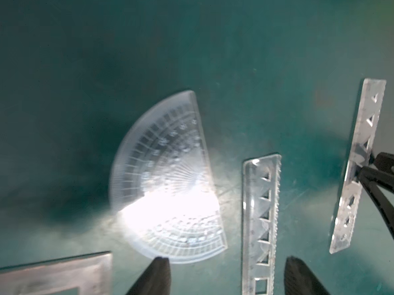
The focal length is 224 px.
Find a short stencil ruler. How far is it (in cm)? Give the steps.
Position in the image: (365, 125)
Endpoints: (338, 251), (375, 79)
Size in the image = √((375 - 338)² + (251 - 79)²) = 176 px
True size ≈ 16.0 cm
Distance from the camera = focal length · true size / size in the image = 224 · 16.0 / 176 = 20.4 cm
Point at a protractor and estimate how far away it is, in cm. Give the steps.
Position in the image: (168, 180)
Endpoints: (145, 112), (178, 263)
Size in the image = √((178 - 145)² + (263 - 112)²) = 155 px
True size ≈ 9.1 cm
Distance from the camera = focal length · true size / size in the image = 224 · 9.1 / 155 = 13.2 cm
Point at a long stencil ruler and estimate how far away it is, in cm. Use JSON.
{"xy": [261, 227], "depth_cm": 16.9}
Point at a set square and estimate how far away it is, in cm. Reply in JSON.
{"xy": [15, 284], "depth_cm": 10.3}
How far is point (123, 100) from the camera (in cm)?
10.6
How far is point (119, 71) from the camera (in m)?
0.102
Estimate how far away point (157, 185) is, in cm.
12.4
